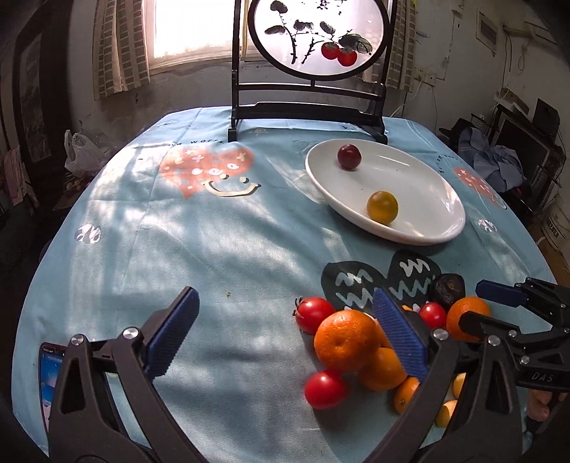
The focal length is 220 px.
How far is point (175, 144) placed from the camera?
379 mm

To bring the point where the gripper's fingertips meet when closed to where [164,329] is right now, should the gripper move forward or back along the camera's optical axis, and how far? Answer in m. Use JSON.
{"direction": "back", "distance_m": 0.060}

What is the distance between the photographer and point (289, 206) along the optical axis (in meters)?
0.269

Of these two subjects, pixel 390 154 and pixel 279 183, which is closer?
pixel 279 183

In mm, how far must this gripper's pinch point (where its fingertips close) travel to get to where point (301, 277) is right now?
71

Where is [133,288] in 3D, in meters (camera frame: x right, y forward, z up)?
(-0.147, 0.169, -0.061)

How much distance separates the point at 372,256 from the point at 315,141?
0.275 meters

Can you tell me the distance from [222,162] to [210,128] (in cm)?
19.4

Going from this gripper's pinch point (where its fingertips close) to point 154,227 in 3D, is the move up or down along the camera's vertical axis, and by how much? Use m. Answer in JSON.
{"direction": "up", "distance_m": 0.033}

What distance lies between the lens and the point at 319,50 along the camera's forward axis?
355 millimetres

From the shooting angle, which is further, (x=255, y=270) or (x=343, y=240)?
(x=343, y=240)

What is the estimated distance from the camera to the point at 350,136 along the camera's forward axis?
460 mm

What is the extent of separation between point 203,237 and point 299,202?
0.123 m

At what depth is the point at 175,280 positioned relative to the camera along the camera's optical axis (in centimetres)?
18.3

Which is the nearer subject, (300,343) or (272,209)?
(300,343)

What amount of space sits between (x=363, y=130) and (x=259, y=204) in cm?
41.8

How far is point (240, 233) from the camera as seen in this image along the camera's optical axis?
9.14 inches

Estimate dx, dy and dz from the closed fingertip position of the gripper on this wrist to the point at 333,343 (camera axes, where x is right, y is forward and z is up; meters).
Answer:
(0.031, -0.010, -0.038)

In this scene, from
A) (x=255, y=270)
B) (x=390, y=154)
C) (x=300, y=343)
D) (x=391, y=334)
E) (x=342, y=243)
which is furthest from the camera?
(x=390, y=154)

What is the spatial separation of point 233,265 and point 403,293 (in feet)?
0.563

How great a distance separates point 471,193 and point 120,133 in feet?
5.000

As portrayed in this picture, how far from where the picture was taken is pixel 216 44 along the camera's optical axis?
0.750m

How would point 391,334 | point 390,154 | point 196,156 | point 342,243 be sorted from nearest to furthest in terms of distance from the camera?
1. point 391,334
2. point 342,243
3. point 196,156
4. point 390,154

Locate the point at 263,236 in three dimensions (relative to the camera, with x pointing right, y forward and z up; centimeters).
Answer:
(-2.2, 23.1, -1.1)

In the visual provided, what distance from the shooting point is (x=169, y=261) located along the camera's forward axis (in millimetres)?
197

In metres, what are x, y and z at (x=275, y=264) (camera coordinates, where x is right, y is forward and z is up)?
(-0.009, 0.207, -0.037)

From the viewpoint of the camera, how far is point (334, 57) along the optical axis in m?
0.362
